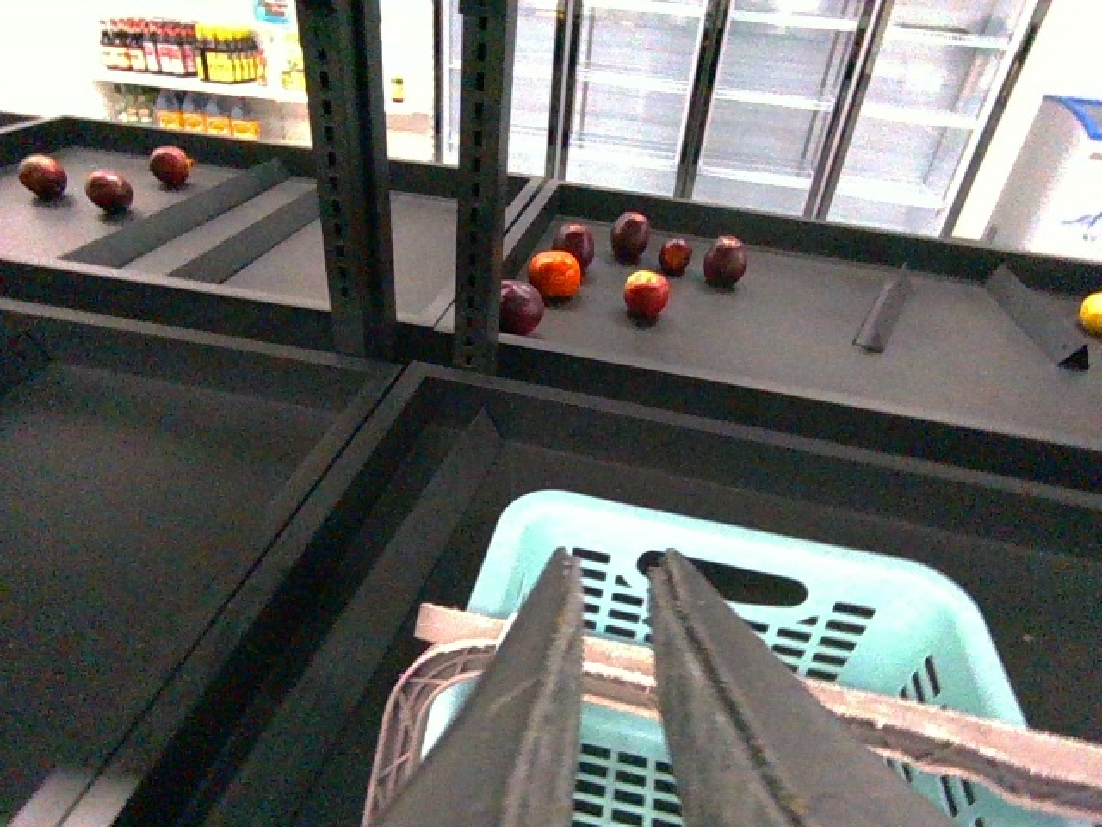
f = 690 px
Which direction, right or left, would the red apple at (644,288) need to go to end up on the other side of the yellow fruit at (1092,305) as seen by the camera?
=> right
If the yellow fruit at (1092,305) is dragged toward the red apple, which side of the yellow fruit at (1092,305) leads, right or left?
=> left
